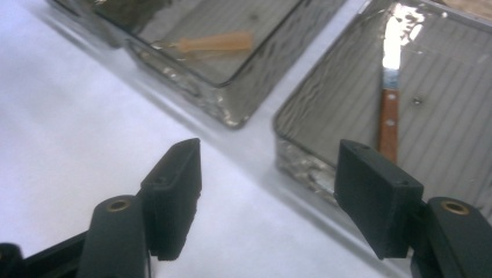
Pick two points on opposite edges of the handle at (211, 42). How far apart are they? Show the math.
Actual size: about 8.0 cm
Edges: (175, 44), (252, 40)
Size in the image = sqrt((252 - 175)^2 + (44 - 40)^2) = 77 px
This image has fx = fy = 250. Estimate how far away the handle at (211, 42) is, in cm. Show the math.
Distance from the camera = focal length * actual size / size in the image = 250 * 8.0 / 77 = 26.0 cm
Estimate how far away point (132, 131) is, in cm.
25.3
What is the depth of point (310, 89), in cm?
18.8
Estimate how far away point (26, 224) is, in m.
0.227
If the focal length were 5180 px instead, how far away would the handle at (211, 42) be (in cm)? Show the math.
Distance from the camera = focal length * actual size / size in the image = 5180 * 8.0 / 77 = 538.2 cm
